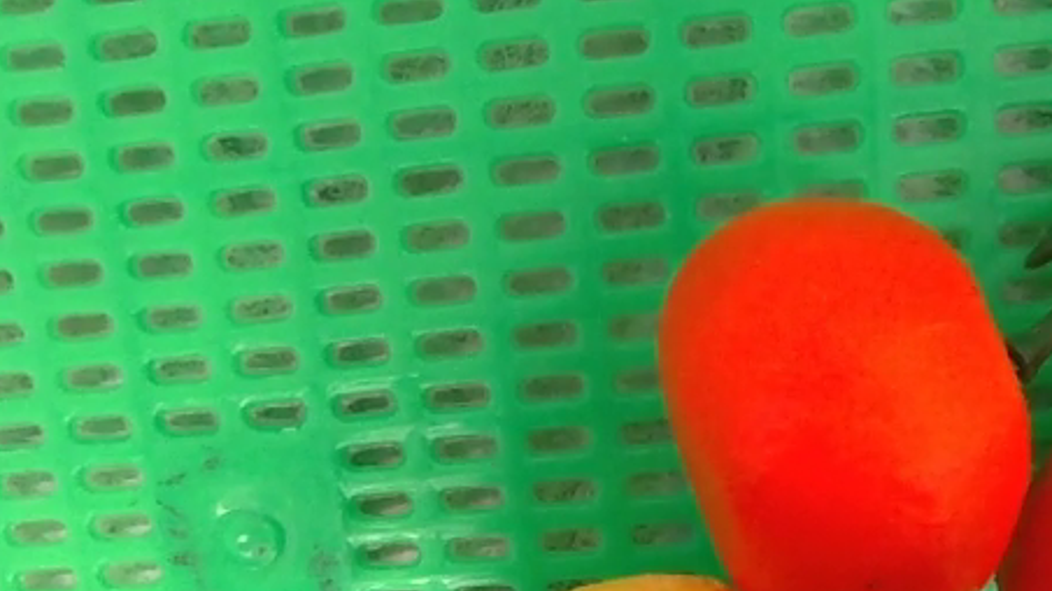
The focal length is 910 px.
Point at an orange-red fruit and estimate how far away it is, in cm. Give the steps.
Location: (843, 399)
Edges: (689, 476), (1007, 357)
Size in pixels = √((1007 - 689)² + (476 - 357)²) = 340 px
Actual size ≈ 3.0 cm
Distance = focal length · actual size / size in pixels = 910 · 3.0 / 340 = 8.0 cm
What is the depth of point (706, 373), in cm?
8.2
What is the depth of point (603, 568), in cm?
11.6
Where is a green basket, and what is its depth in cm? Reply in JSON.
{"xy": [322, 136], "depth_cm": 10.9}
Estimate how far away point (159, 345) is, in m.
0.11
